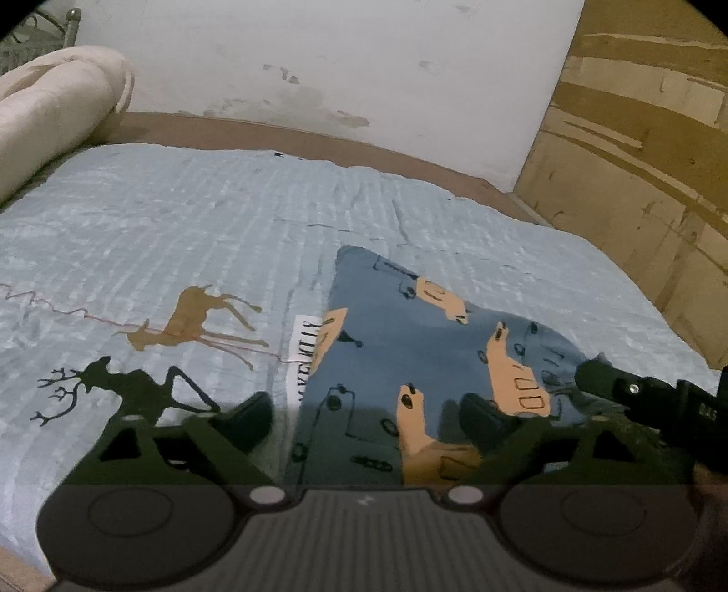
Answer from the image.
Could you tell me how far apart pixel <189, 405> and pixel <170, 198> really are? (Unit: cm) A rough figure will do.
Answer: roughly 29 centimetres
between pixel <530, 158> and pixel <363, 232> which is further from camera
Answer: Pixel <530, 158>, it's more distant.
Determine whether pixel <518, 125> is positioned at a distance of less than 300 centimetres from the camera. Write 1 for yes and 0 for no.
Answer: 1
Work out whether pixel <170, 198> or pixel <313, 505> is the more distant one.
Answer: It's pixel <170, 198>.
